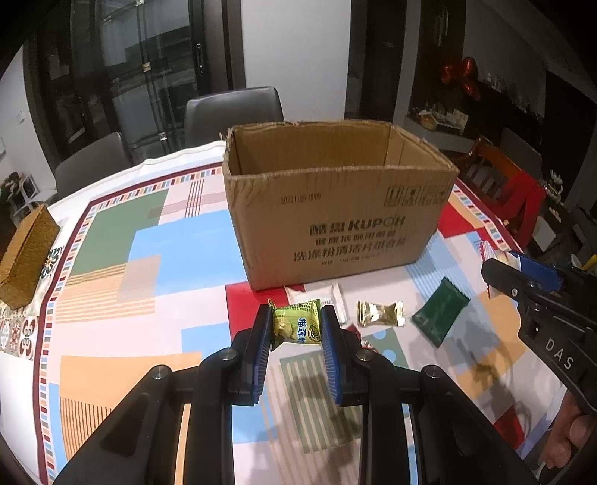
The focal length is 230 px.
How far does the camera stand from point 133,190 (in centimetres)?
44.4

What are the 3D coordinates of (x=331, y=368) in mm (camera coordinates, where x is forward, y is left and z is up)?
(77, -13, -43)

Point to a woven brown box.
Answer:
[22, 254]

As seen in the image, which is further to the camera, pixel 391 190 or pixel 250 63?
pixel 250 63

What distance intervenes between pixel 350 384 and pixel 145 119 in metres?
1.663

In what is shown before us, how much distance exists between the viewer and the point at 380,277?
0.285 metres

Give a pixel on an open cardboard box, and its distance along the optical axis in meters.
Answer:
[335,220], 0.205 meters

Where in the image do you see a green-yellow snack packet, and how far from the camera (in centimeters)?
(296, 327), 11.3 centimeters

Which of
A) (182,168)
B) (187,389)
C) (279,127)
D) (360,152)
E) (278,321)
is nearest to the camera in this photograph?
(187,389)

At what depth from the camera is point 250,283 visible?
0.255 metres

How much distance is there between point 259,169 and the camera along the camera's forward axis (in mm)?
301

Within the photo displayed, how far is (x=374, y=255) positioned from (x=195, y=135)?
802 millimetres

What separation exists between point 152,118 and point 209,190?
1.229 meters

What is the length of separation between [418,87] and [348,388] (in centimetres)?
275.8

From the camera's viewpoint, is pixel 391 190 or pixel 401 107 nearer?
pixel 391 190

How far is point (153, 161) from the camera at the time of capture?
1.766ft

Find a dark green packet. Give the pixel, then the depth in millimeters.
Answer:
(440, 311), 239 millimeters

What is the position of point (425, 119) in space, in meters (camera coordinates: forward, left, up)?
(1.701, -1.277, 1.318)

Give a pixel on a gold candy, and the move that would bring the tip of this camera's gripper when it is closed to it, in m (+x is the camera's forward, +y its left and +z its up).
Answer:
(380, 313), offset (0.114, -0.097, -0.034)

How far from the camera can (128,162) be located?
1.894 ft

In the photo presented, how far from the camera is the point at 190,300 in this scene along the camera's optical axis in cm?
26.3

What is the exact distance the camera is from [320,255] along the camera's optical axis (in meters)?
0.239
